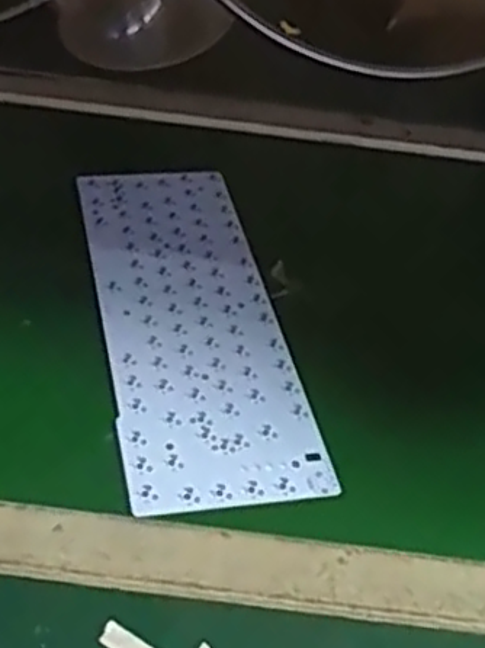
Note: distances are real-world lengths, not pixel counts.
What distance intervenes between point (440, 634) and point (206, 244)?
309 mm

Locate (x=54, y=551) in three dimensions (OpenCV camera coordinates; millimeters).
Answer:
(-99, 119, 472)

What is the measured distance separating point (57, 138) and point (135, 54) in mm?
106

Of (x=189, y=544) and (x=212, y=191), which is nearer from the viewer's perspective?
(x=189, y=544)

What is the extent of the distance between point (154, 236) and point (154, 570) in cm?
26.7

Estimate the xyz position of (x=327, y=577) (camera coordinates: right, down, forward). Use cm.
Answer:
(4.4, 13.4, 49.3)

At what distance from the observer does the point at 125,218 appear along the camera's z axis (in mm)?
667

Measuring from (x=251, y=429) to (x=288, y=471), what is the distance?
0.115 feet

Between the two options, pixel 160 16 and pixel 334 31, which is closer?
pixel 160 16

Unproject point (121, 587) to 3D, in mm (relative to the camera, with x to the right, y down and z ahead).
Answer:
(-63, 136, 468)

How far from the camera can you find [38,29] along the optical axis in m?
0.811

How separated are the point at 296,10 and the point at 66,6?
0.768 feet

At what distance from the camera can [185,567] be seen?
18.93 inches

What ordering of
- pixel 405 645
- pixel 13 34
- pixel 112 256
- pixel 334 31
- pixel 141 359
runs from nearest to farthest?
pixel 405 645 → pixel 141 359 → pixel 112 256 → pixel 13 34 → pixel 334 31

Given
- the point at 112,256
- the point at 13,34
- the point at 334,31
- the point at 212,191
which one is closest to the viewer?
the point at 112,256

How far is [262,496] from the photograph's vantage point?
0.526 meters

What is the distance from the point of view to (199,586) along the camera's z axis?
0.478 meters

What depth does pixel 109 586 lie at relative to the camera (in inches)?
18.39

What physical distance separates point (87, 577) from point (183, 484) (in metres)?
0.081

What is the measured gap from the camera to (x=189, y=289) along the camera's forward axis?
0.627m

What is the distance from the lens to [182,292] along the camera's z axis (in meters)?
0.625

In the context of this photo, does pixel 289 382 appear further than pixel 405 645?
Yes

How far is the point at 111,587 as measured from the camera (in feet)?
1.532
